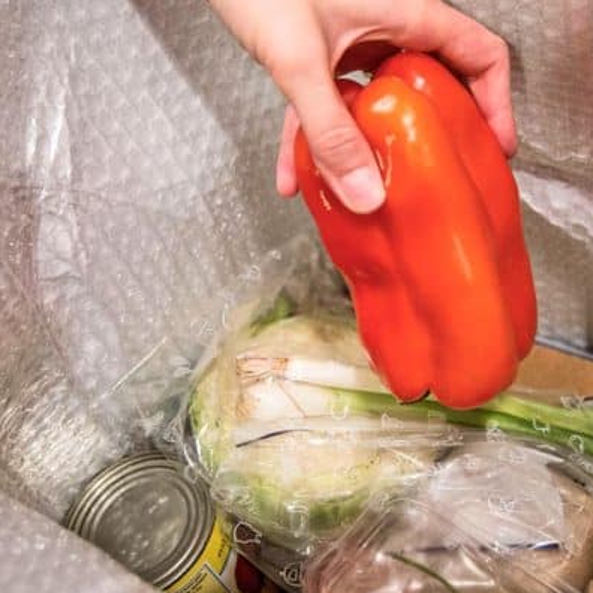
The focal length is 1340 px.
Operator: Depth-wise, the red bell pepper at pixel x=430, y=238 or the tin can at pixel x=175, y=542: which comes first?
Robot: red bell pepper
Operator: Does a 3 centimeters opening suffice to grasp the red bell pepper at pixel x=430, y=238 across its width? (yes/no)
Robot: No
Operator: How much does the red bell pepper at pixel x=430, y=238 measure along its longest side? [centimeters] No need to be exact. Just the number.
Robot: 14
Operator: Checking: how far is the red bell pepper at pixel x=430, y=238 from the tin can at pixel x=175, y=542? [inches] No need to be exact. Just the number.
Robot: 8
